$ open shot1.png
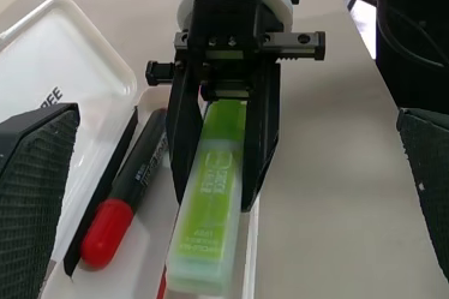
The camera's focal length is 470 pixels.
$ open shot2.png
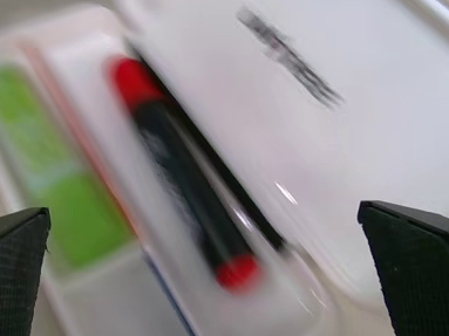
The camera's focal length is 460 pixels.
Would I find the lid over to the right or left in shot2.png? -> right
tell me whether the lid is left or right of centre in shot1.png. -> left
